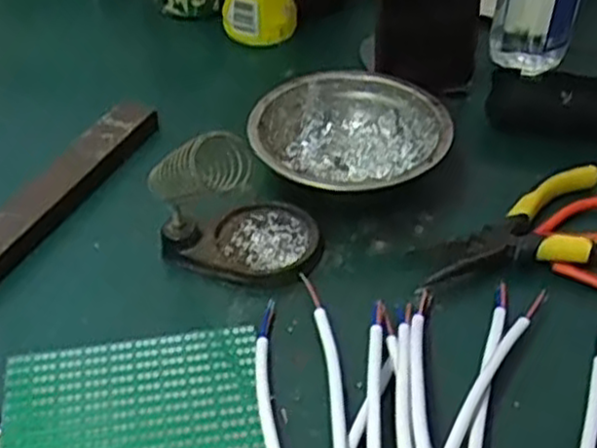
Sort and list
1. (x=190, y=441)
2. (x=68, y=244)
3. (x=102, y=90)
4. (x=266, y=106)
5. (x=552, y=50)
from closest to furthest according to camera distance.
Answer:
(x=190, y=441) → (x=68, y=244) → (x=266, y=106) → (x=552, y=50) → (x=102, y=90)

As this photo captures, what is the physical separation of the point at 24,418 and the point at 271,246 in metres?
0.167

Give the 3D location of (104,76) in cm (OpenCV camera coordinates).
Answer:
(-20.0, -15.2, 76.5)

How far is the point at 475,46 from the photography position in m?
0.572

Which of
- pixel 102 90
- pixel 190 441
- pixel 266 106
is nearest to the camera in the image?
pixel 190 441

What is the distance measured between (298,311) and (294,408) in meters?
0.062

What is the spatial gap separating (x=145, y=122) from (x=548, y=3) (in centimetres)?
29.7

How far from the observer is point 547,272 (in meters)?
0.431

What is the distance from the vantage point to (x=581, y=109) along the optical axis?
1.709 ft

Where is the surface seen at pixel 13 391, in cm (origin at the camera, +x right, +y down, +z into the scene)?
(-14.2, 8.3, 36.7)

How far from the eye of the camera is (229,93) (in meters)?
0.604

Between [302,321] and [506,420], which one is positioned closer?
[506,420]

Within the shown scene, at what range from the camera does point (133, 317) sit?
16.36 inches

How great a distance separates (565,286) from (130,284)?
0.249 metres

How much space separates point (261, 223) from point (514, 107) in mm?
202

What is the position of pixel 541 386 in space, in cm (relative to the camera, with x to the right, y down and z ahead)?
(12.1, 8.1, 37.8)

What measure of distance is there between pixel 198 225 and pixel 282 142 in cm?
9.7

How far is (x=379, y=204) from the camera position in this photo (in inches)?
18.90

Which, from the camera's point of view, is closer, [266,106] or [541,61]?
[266,106]

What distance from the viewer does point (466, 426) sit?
1.129 feet

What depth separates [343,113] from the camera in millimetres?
528

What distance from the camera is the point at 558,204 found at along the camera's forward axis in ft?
1.596

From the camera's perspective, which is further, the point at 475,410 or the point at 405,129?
the point at 405,129
